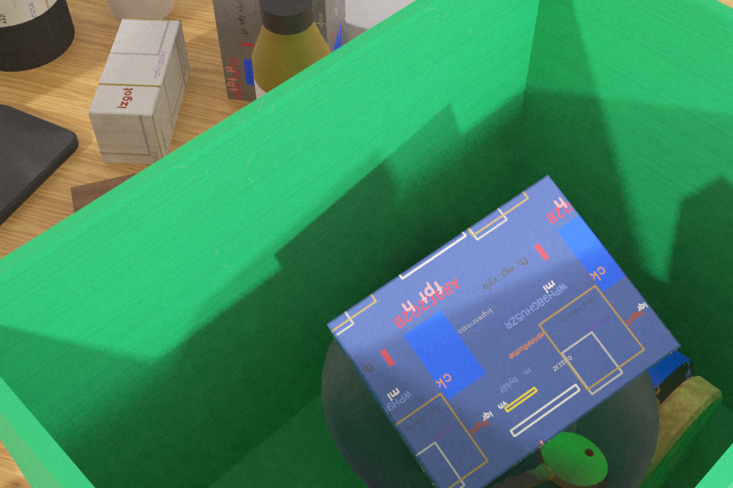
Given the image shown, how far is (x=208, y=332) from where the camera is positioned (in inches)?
15.48

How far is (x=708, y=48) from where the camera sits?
383 millimetres

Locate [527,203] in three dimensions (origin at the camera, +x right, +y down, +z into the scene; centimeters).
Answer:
(6.0, -1.5, 35.0)

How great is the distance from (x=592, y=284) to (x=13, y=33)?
1.593 feet

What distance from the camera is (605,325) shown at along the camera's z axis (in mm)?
337

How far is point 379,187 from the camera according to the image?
42.9 centimetres

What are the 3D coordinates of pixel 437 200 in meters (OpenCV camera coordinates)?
(0.036, -0.022, 0.480)

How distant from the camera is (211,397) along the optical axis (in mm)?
426

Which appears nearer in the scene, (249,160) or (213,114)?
(249,160)

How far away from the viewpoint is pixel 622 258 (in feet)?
1.63

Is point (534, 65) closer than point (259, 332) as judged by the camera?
No

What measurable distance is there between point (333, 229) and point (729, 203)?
0.582 feet

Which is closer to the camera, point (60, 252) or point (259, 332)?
point (60, 252)

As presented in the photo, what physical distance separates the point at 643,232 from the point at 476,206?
9.2 centimetres

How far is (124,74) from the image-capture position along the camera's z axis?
613 mm

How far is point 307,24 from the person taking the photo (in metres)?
0.53

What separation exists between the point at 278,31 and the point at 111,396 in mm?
241
